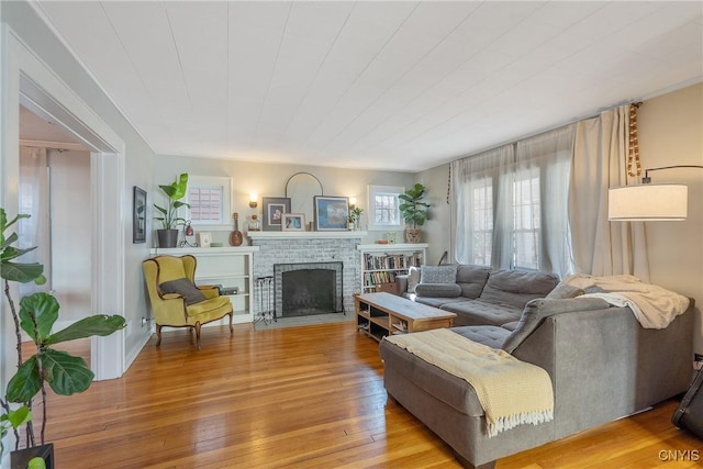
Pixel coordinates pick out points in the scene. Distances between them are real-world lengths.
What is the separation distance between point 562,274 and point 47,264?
6121 mm

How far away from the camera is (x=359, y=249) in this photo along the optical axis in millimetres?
5637

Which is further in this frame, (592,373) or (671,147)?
(671,147)

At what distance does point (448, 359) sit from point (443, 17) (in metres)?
1.93

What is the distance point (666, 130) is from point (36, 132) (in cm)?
606

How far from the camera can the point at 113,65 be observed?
2287 millimetres

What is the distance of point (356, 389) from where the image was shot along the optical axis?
274cm

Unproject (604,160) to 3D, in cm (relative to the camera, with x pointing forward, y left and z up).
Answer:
(317, -238, 69)

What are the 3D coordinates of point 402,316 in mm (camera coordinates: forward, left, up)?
(3346, -508, -820)

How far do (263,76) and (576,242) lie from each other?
3.34 meters

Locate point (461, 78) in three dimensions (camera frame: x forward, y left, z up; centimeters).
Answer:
(251, -82, 116)

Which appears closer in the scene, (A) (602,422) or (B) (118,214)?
(A) (602,422)

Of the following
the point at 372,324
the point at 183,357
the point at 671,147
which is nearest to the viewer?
the point at 671,147

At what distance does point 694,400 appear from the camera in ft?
6.89

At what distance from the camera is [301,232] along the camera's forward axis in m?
5.25

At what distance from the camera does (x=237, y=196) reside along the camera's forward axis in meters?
5.18

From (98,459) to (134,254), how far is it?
87.0 inches

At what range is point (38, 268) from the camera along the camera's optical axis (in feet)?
4.09

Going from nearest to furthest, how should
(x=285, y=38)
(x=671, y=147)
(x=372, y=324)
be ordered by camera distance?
(x=285, y=38) → (x=671, y=147) → (x=372, y=324)

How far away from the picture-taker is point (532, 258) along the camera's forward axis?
4.06 meters

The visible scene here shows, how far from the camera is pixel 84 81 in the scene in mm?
2318

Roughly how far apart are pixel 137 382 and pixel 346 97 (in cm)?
303

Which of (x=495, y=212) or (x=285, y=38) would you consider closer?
(x=285, y=38)
